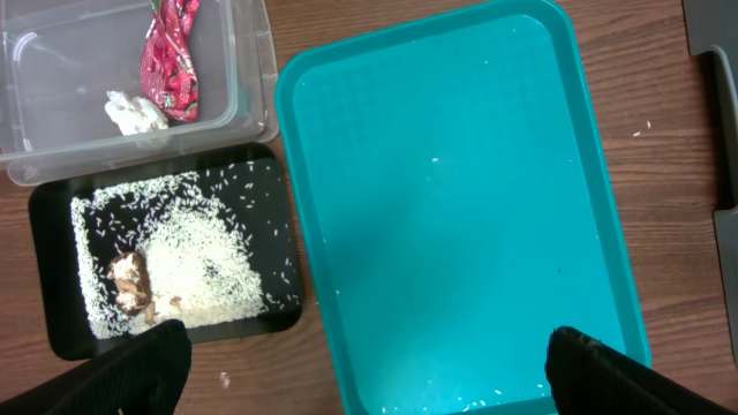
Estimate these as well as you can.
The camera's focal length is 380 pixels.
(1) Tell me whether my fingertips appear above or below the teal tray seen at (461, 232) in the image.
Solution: below
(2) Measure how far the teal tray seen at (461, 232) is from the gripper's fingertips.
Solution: about 304 mm
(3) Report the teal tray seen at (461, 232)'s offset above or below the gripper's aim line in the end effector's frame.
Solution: 118 mm down
